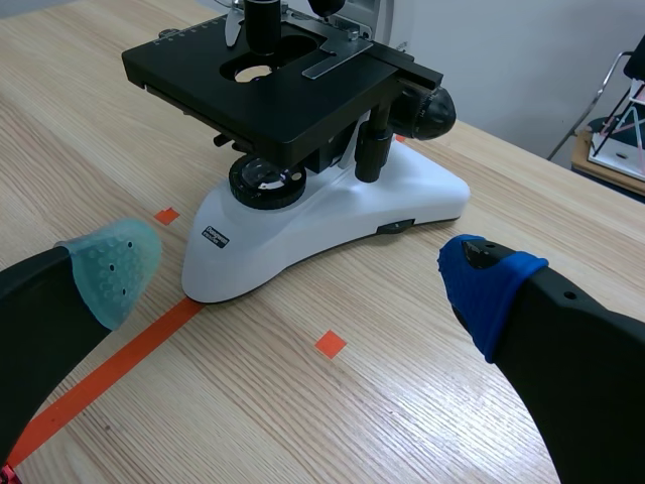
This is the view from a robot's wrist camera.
Please compute the straight-line distance between point column 419, row 234 and the microscope @ column 334, row 207.
a: 16.9 cm
b: 24.1 cm
c: 34.4 cm
d: 11.8 cm
Answer: d: 11.8 cm
Please compute the straight-line distance between point column 622, row 231 and point column 591, row 157.
a: 35.1 cm
b: 68.8 cm
c: 264.6 cm
d: 135.0 cm
Answer: b: 68.8 cm
Please compute the straight-line distance between point column 575, row 325 and point column 117, row 379.
a: 190.5 cm
b: 104.8 cm
c: 31.7 cm
d: 57.6 cm
Answer: c: 31.7 cm
Please compute the straight-line distance between point column 75, row 66 and point column 20, row 166.
a: 3.1 cm
b: 11.8 cm
c: 23.0 cm
d: 6.0 cm
Answer: c: 23.0 cm
